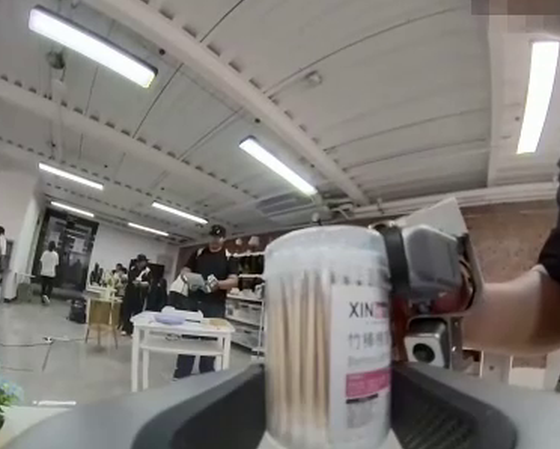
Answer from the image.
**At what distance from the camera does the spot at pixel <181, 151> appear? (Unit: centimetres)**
322.6 centimetres

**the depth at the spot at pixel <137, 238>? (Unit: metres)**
6.152 metres

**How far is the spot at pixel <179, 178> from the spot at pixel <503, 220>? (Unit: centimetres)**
510.7 centimetres

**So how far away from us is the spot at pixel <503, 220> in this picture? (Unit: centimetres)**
212.0 centimetres

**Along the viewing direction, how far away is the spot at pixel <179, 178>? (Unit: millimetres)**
3999 millimetres

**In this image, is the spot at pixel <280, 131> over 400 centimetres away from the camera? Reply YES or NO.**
NO

